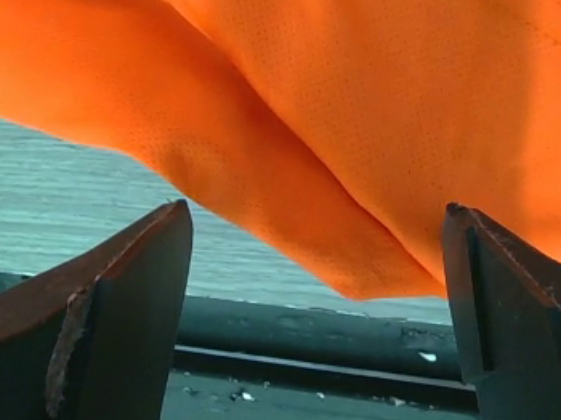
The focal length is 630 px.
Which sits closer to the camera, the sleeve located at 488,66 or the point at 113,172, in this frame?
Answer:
the sleeve located at 488,66
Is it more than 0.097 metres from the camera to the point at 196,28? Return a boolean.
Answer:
true
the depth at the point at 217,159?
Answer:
0.164 metres
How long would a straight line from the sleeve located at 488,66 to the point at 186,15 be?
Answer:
0.078 metres
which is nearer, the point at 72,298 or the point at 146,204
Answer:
the point at 72,298
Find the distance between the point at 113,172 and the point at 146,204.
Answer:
0.016 metres
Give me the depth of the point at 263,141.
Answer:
0.168 metres
